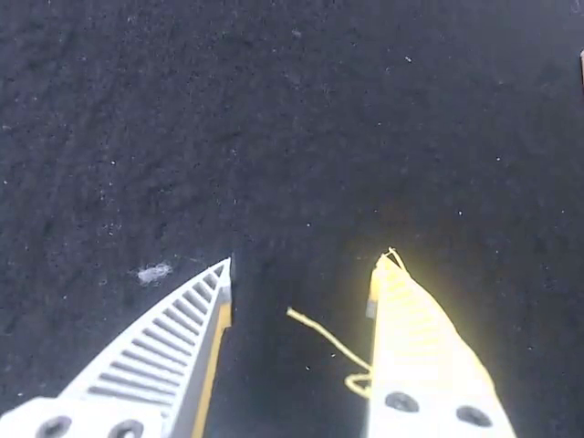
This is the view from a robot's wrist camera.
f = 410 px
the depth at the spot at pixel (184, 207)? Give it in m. 0.177 m
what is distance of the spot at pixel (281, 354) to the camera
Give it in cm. 16.7 cm
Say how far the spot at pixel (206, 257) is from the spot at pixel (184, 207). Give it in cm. 2.4 cm
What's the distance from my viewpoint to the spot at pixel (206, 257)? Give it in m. 0.173 m
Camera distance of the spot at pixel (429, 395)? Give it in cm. 7.7 cm
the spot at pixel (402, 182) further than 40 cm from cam no
